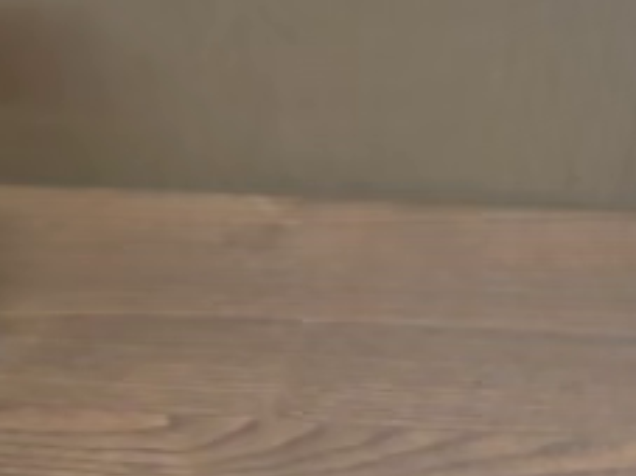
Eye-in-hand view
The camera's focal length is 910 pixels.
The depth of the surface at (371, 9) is 58.5cm.
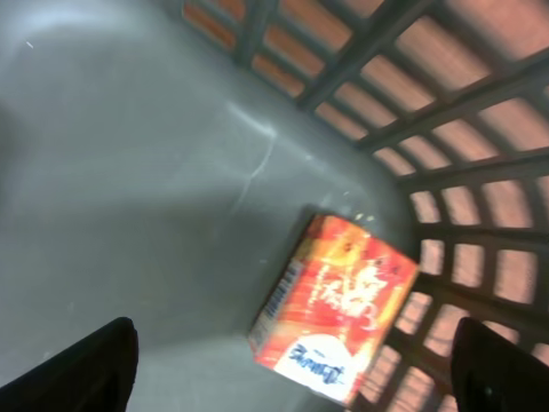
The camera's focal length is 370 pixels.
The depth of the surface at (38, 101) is 16.9cm.
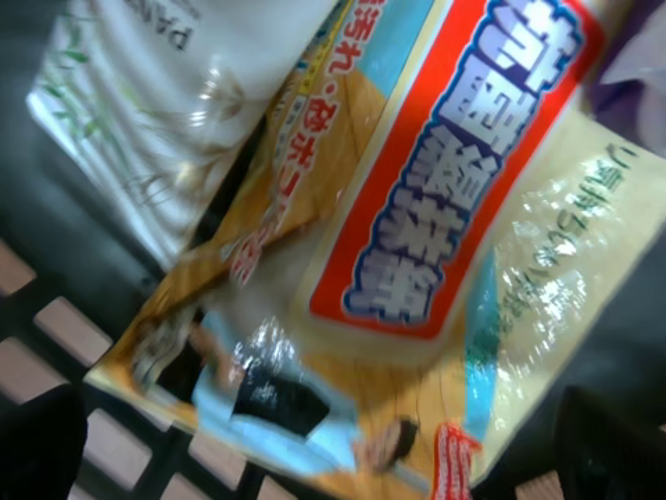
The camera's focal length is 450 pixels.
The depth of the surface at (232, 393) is 11.8cm.
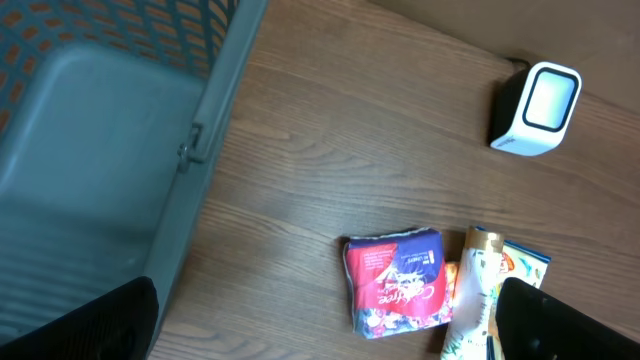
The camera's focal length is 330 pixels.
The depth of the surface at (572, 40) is 48.5cm.
